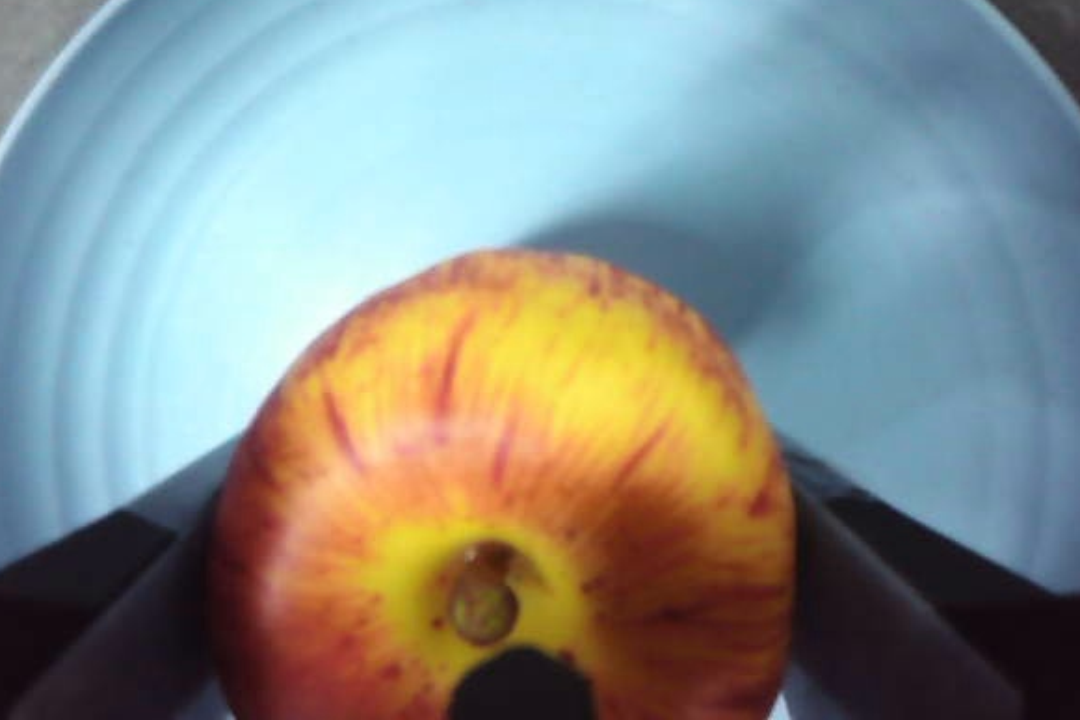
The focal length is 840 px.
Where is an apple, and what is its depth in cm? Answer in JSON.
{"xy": [521, 451], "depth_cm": 8.1}
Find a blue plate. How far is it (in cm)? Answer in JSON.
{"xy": [640, 51], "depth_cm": 14.3}
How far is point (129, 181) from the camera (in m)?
0.14
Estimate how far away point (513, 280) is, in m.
0.09
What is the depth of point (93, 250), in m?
0.15
